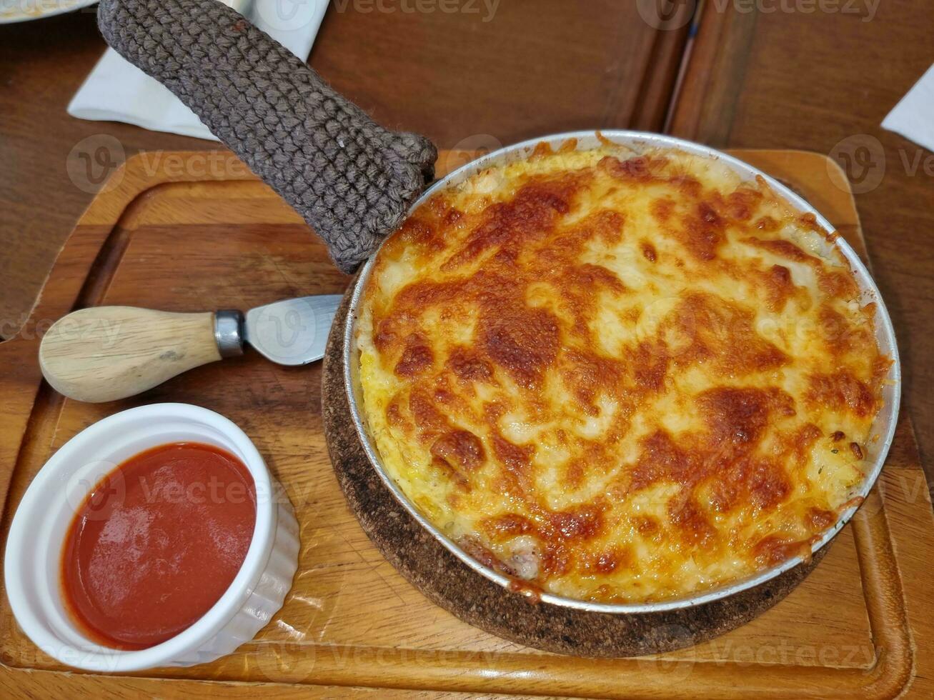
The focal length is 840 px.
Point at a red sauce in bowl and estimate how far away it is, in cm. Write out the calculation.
Pixel: (157, 543)
Endpoints: (84, 631), (231, 456)
Span in pixels = √((231 − 84)² + (631 − 456)²) = 229 px
True span ≈ 6.8 cm
Depth = focal length × true span ÷ span in pixels = 840 × 6.8 ÷ 229 = 24.9 cm
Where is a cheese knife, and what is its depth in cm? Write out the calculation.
Pixel: (174, 344)
Endpoints: (39, 361), (334, 316)
Span in pixels = √((334 − 39)² + (361 − 316)²) = 298 px
True span ≈ 10.1 cm
Depth = focal length × true span ÷ span in pixels = 840 × 10.1 ÷ 298 = 28.5 cm
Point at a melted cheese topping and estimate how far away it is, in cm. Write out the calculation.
Pixel: (618, 371)
Endpoints: (361, 323), (869, 420)
Span in pixels = √((869 − 361)² + (420 − 323)²) = 517 px
True span ≈ 15.1 cm
Depth = focal length × true span ÷ span in pixels = 840 × 15.1 ÷ 517 = 24.5 cm
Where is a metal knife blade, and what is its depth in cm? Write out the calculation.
Pixel: (291, 328)
Endpoints: (246, 341), (336, 312)
Span in pixels = √((336 − 246)² + (341 − 312)²) = 95 px
True span ≈ 3.4 cm
Depth = focal length × true span ÷ span in pixels = 840 × 3.4 ÷ 95 = 30.1 cm
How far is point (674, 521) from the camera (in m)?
0.231
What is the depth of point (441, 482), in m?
0.240
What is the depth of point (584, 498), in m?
0.233
